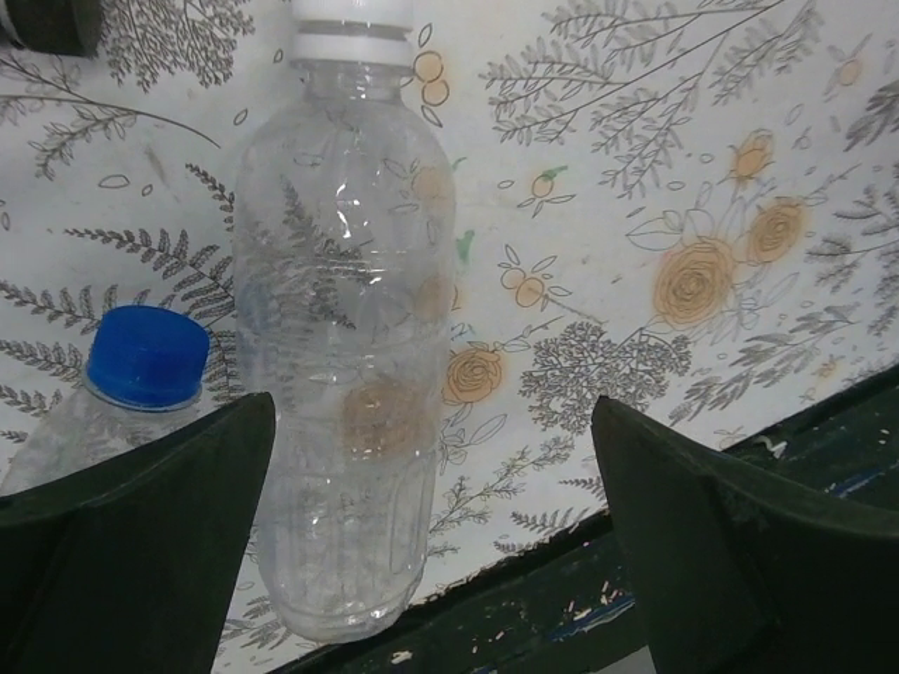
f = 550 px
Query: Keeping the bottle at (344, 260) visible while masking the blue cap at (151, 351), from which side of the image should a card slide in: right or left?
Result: left
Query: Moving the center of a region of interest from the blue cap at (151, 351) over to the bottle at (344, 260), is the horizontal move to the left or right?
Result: right
